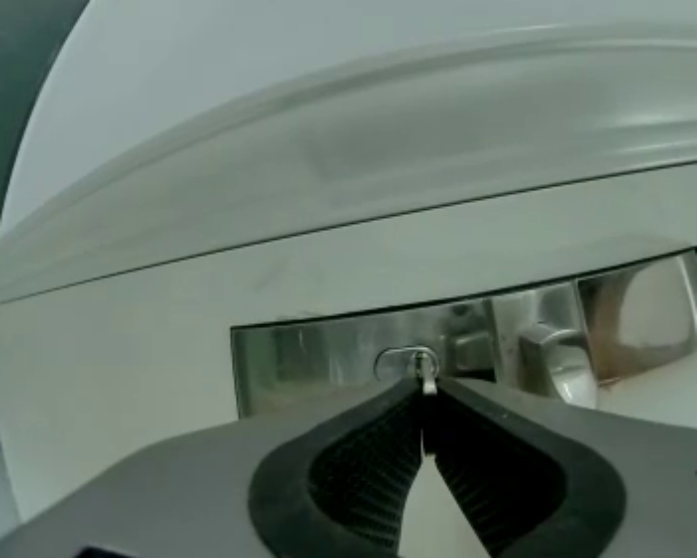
- is the surface at [225, 390] nearer to camera compared to the surface at [354, 340]
(yes/no)
- No.
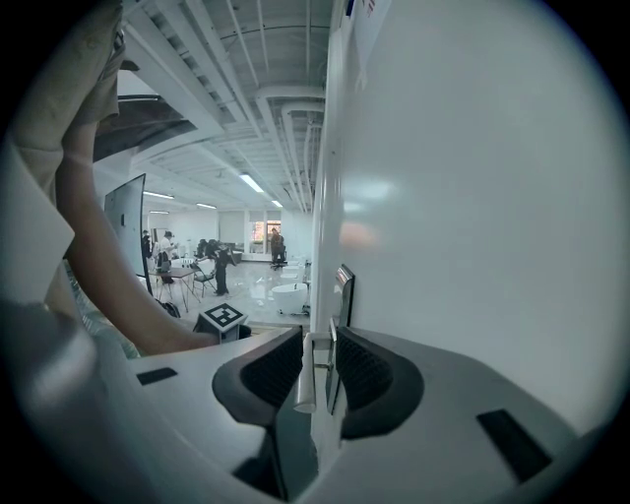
- is the surface at [220, 162] nearer to camera compared to the surface at [346, 214]
(yes/no)
- No.
